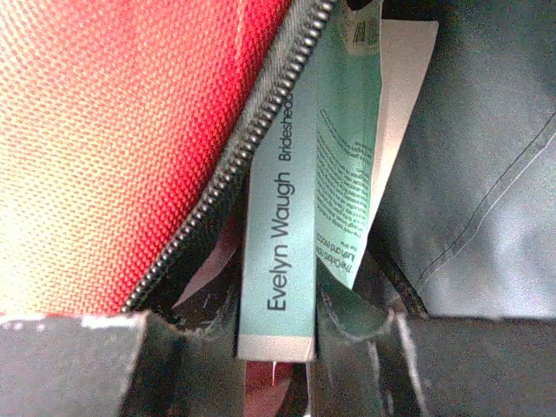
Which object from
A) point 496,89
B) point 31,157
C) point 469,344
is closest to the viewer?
point 469,344

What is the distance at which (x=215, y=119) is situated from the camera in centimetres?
7.6

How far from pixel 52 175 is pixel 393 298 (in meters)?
0.206

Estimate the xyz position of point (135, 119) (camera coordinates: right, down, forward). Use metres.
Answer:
(-0.031, -0.020, 0.072)

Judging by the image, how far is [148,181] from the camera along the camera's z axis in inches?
2.92

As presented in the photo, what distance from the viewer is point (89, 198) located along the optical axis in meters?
0.072

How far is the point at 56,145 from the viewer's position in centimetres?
7.0

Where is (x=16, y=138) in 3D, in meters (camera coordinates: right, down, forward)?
(-0.054, -0.015, 0.069)

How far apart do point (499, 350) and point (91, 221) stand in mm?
75

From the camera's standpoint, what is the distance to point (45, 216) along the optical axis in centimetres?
7.1

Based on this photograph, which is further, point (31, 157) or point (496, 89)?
point (496, 89)

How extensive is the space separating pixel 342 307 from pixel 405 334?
0.174 ft

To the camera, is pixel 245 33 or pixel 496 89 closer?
pixel 245 33

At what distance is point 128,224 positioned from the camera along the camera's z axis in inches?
2.95

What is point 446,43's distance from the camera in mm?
165

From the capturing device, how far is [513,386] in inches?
1.27

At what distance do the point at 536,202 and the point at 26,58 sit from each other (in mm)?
176

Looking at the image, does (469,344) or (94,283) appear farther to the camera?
(94,283)

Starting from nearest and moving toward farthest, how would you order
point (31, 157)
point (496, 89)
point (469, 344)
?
1. point (469, 344)
2. point (31, 157)
3. point (496, 89)

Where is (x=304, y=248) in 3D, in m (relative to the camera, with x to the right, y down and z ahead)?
(0.007, 0.010, 0.097)

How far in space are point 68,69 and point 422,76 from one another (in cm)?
16.8

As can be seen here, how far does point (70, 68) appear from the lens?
0.223 ft

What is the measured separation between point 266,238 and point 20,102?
6.4 cm
